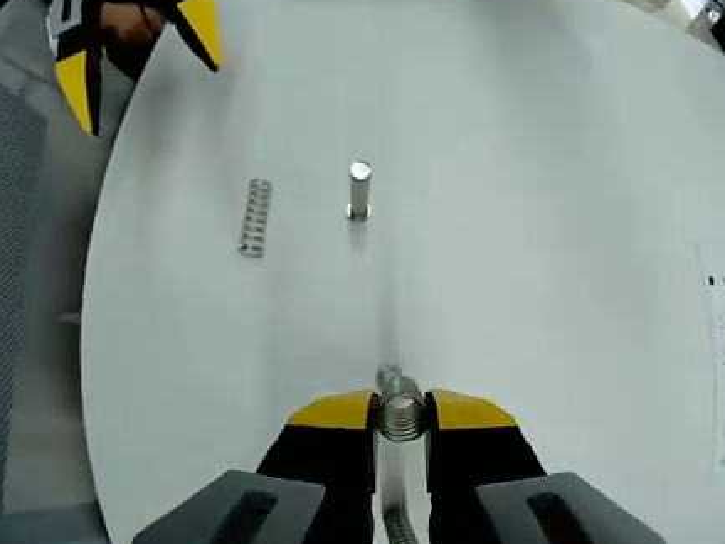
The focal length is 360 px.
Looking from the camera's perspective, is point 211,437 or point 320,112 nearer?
point 211,437

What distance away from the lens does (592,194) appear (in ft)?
0.828

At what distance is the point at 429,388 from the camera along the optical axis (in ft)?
0.701

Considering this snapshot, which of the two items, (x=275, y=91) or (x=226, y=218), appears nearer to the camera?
(x=226, y=218)

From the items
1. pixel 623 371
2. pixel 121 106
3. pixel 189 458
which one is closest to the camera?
pixel 189 458

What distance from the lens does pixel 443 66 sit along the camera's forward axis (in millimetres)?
276

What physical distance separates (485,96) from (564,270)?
0.163 metres

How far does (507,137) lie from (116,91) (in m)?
0.367

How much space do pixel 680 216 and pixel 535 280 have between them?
0.693ft

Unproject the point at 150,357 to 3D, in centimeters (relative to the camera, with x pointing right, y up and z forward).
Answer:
(-14.7, -6.3, 21.0)

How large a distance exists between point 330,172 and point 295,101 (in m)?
0.074

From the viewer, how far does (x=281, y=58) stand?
272mm

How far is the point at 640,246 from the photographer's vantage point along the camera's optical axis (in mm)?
243

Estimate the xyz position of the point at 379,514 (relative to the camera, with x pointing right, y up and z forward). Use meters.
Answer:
(0.007, -0.159, 0.192)

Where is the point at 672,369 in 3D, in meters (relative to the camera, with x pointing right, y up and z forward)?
(0.270, -0.098, 0.217)

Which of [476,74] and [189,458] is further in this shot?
[476,74]

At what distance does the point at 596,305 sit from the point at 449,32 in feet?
0.953

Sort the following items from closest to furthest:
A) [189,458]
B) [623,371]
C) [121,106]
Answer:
[189,458], [623,371], [121,106]

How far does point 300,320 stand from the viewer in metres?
0.222

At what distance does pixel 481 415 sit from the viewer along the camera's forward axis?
9.0 cm

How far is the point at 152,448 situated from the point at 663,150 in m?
0.551

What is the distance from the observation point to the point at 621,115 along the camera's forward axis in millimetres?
278

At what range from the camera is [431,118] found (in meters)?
0.261
